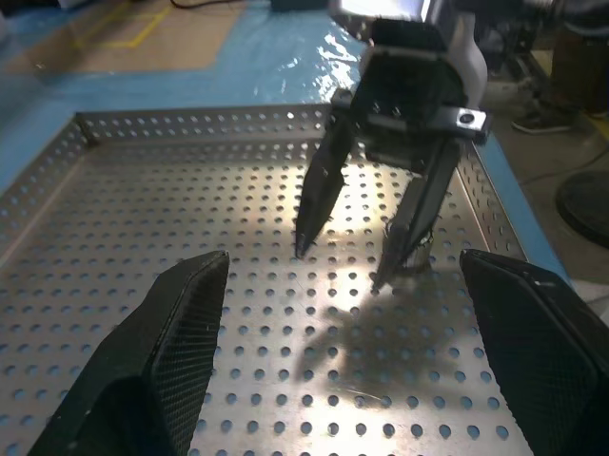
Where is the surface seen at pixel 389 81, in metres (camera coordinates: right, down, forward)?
(0.041, -0.074, 0.179)

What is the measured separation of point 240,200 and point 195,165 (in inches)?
3.19

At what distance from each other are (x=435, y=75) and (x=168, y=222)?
0.832 feet

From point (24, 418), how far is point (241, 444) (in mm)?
136

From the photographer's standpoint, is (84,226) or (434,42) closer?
(434,42)

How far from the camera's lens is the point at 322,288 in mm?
272

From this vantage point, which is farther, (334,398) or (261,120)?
(261,120)

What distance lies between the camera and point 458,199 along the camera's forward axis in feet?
1.050

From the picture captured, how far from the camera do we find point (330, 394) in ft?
0.712

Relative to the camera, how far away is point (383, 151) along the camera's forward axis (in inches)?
8.00

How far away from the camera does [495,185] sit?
29.8 cm

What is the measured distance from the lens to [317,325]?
250 mm

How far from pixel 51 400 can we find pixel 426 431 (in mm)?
225

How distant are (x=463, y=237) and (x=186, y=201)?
0.247 meters

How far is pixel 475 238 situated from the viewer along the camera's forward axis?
0.943 feet

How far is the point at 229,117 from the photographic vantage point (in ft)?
1.312

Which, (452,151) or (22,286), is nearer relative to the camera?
(452,151)

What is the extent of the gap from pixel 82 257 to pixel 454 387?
29.9cm

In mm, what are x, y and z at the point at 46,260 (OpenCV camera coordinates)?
(-221, 24, 310)

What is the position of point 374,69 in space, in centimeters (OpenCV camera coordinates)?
(3.4, -8.1, 18.3)

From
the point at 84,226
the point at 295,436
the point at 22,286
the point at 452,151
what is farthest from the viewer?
the point at 84,226

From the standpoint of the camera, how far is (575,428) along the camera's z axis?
6.0 centimetres

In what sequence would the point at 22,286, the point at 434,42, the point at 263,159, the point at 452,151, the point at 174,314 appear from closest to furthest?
the point at 174,314 → the point at 434,42 → the point at 452,151 → the point at 22,286 → the point at 263,159
